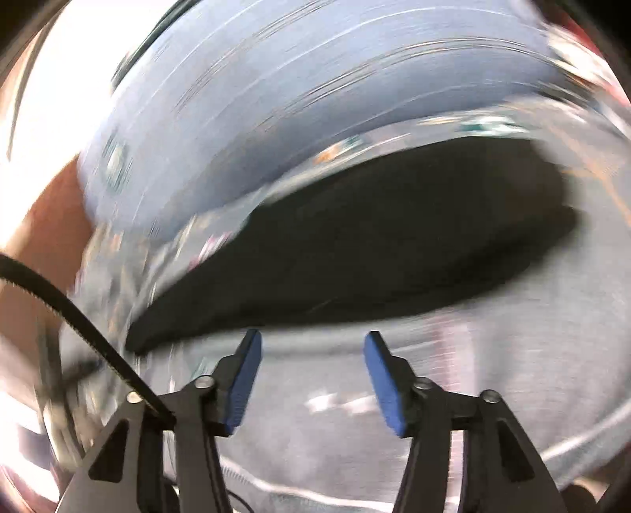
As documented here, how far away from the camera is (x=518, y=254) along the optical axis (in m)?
0.12

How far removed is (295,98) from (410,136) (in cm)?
19.6

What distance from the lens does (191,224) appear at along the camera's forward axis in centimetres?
48.4

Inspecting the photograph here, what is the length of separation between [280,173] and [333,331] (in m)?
0.34

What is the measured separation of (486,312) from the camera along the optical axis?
12.0 centimetres

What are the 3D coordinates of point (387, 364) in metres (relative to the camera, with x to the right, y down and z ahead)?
(0.030, 0.036, 0.088)

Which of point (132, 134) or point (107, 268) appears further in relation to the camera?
point (107, 268)

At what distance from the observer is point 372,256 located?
17.2 cm

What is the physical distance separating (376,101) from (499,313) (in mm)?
347

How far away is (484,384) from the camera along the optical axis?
0.339ft

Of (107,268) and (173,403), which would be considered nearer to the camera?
(173,403)

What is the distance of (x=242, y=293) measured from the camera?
221 millimetres

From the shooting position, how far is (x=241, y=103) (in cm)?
32.8

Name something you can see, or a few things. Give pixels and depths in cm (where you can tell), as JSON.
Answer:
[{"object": "bedspread", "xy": [434, 374]}, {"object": "black cable", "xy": [79, 315]}, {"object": "pants", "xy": [375, 245], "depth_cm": 17.3}]

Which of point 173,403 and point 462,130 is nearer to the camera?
point 173,403

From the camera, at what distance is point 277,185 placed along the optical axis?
0.36 m

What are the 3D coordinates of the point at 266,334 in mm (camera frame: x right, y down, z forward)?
(-39, 53, 201)

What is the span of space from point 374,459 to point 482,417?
0.303 ft
